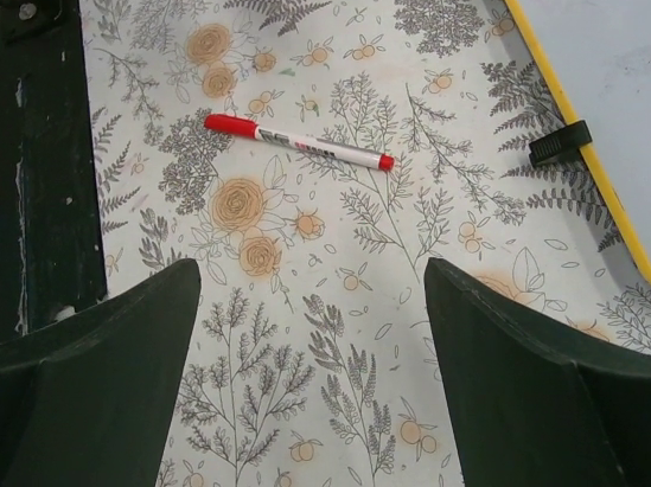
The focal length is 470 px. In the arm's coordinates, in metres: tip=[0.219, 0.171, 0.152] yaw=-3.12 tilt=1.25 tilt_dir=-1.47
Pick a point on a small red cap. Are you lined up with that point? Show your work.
Small red cap: pixel (222, 122)
Going straight down, the gripper lands at: (368, 325)
Offset right in the image ≈ -0.100 m
Offset up in the image ≈ 0.146 m
Image right, in the arm's axes = (cos(yaw), sin(yaw)) = (cos(-3.12), sin(-3.12)) = (-1.000, -0.022)
Image up, in the arm's axes = (-sin(yaw), cos(yaw)) = (0.022, -1.000)
Move = offset right × image right + offset up × image up = -0.100 × (-1.000, -0.022) + 0.146 × (0.022, -1.000) = (0.103, -0.144) m
New position = tip + move = (0.219, 0.171) + (0.103, -0.144) = (0.322, 0.027) m
Distance to move = √(0.103² + (-0.144)²) = 0.177 m
Lined up (within 0.02 m)? 0.177 ≥ 0.02, so no
